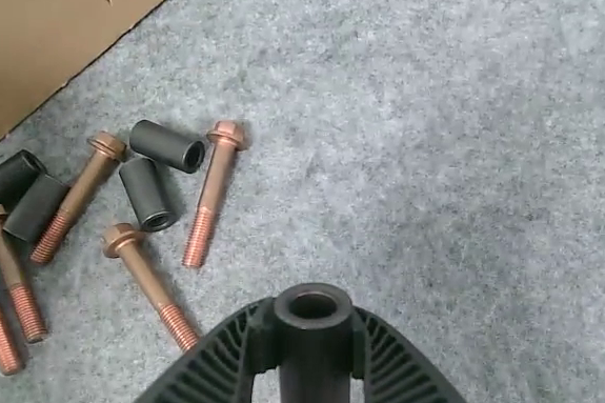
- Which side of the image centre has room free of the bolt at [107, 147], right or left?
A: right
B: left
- A
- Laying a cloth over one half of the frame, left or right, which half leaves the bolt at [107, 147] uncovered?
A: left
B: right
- B
